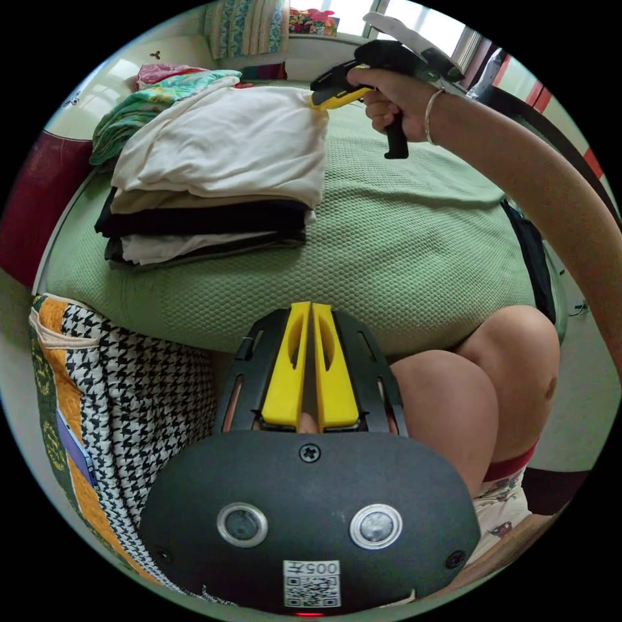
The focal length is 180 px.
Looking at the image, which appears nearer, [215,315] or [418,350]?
[215,315]

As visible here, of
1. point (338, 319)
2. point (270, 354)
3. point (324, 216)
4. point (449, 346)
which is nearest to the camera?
point (270, 354)

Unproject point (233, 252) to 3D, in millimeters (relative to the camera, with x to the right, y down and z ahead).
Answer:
(-82, -66, 167)

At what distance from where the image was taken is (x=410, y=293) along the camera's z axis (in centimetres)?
19.3

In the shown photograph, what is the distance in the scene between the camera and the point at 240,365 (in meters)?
0.08

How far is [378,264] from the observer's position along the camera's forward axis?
7.67 inches

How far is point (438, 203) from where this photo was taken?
0.22 meters

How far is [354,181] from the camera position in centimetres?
20.5

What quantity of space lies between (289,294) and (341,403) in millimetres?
126

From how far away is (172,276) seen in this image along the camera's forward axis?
0.510 feet

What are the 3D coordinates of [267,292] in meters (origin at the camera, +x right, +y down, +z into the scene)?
(-0.046, -0.025, 0.172)

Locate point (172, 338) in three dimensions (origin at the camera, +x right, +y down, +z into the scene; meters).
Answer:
(-0.172, 0.025, 0.179)

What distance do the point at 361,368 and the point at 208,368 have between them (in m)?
0.48

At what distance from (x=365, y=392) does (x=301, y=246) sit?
0.16m

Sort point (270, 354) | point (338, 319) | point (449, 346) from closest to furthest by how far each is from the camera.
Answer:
point (270, 354) → point (338, 319) → point (449, 346)

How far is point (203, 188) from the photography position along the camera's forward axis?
0.12 m

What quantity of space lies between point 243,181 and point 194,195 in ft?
0.16

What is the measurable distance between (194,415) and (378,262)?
46.5 cm

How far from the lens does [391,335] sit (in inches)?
7.82

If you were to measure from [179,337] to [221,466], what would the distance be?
0.19 meters

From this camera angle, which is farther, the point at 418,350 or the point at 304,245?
the point at 418,350

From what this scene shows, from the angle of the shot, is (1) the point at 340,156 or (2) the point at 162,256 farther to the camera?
(1) the point at 340,156

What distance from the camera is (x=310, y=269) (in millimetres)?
178
